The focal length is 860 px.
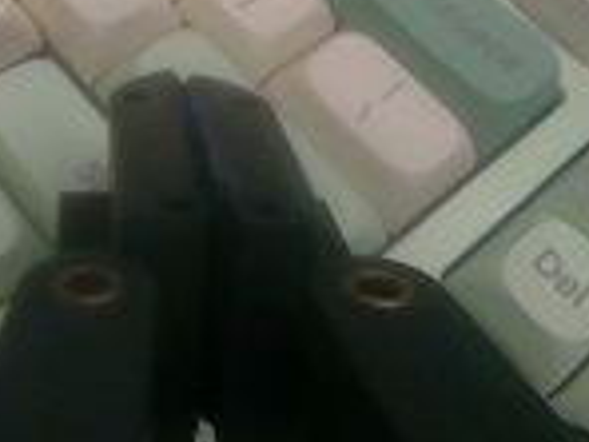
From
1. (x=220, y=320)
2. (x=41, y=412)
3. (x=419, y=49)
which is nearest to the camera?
(x=41, y=412)

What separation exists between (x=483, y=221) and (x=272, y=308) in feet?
0.18

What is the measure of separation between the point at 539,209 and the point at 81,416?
0.274 feet

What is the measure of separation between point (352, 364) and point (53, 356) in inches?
0.85

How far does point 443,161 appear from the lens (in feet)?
0.40

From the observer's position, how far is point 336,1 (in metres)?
0.13

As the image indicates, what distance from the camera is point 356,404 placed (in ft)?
0.21

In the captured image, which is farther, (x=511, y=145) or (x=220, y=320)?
(x=511, y=145)

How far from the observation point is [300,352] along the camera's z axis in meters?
0.07

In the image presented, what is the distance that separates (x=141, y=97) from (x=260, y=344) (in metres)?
0.03

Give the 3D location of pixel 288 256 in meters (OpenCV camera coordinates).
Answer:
(-0.001, 0.003, 0.076)

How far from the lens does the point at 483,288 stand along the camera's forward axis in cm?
11.8

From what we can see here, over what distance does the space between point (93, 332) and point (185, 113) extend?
0.109 feet

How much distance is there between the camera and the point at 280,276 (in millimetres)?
76

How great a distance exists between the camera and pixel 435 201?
125 millimetres

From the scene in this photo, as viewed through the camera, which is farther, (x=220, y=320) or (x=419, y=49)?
(x=419, y=49)

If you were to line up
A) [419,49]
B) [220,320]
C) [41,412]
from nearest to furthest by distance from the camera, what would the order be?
1. [41,412]
2. [220,320]
3. [419,49]

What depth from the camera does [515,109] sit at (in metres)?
0.13

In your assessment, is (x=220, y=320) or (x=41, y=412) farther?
(x=220, y=320)

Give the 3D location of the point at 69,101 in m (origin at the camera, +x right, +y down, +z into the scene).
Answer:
(-0.028, -0.015, 0.106)

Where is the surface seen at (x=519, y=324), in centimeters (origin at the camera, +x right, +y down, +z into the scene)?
(2.7, 1.2, 11.7)

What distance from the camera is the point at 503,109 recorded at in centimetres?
12.6
